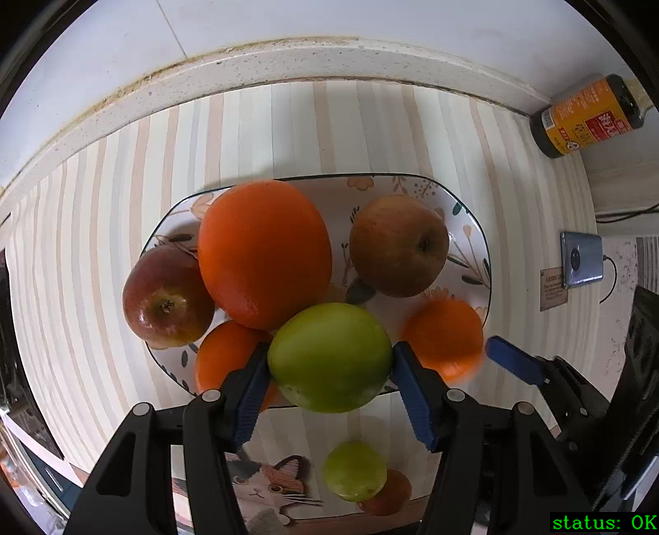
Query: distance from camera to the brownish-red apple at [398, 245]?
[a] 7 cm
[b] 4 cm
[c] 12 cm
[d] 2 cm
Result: c
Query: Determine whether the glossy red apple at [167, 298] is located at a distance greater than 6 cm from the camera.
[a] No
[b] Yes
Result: b
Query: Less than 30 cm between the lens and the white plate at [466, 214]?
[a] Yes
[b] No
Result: a
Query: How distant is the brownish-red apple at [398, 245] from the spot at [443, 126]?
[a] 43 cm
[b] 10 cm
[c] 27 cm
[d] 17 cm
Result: d
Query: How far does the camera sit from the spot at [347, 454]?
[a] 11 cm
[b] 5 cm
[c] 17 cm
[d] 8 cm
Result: c
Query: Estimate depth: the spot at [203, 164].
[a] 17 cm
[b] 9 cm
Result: a
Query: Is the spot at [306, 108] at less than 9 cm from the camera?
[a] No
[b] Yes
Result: a
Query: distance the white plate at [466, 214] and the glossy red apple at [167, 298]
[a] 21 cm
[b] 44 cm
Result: a
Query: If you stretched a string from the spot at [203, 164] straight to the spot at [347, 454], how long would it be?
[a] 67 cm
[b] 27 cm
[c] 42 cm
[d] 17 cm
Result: b
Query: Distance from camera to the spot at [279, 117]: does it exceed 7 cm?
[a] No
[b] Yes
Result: b
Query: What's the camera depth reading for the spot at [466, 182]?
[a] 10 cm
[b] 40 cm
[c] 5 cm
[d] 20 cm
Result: d
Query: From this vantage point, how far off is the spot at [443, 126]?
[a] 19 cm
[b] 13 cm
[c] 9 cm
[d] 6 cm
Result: a
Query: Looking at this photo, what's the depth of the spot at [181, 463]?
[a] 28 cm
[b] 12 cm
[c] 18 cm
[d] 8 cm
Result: c
